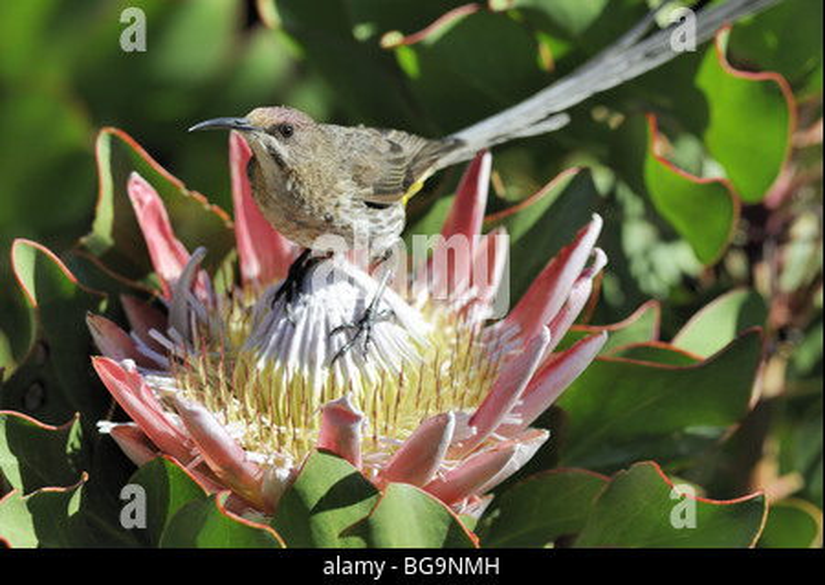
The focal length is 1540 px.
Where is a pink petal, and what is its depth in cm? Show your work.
Pixel: (253, 226)
Endpoints: (230, 134), (270, 281)
Size in the image = sqrt((270 - 230)^2 + (281 - 134)^2) = 152 px
Real size ≈ 7.4 cm
Depth = focal length * real size / size in the image = 1540 * 7.4 / 152 = 75.0 cm
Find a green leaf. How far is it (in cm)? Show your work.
Pixel: (657, 408)
Endpoints: (565, 437), (756, 375)
Size in the image = sqrt((756 - 565)^2 + (437 - 375)^2) = 201 px
Real size ≈ 9.2 cm
Depth = focal length * real size / size in the image = 1540 * 9.2 / 201 = 70.5 cm
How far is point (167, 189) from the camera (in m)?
0.738
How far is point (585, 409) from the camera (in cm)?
70.9
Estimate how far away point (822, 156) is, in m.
0.851
